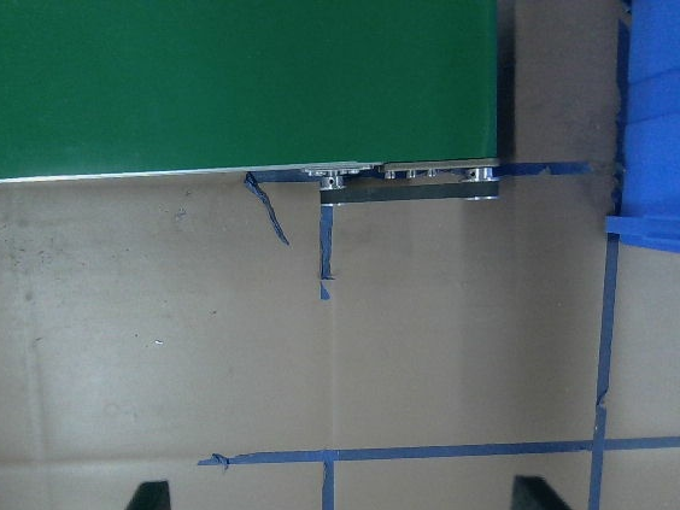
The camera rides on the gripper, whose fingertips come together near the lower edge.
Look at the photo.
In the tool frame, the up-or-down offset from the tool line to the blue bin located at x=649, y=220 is 3.2 inches up.
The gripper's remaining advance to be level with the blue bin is 10.1 inches.
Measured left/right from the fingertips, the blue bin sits 9.6 inches right.
